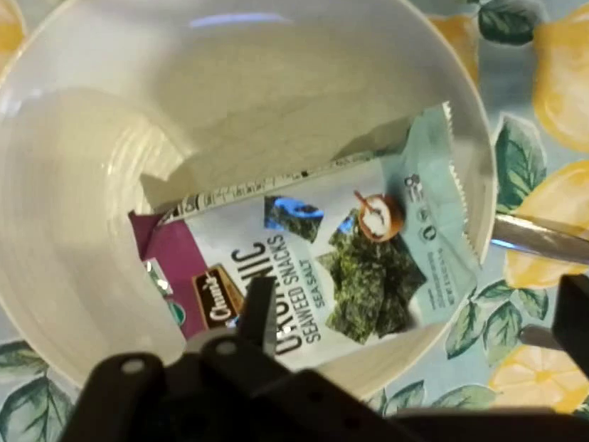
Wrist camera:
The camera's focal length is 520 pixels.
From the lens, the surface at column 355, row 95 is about 23 centimeters away.
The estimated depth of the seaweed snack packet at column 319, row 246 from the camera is 21 centimeters.
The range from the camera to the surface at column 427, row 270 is 22 centimeters.
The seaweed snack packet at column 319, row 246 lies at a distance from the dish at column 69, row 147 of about 10 centimeters.
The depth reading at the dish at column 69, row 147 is 21 centimeters.
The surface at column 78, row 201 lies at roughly 22 centimeters from the camera.
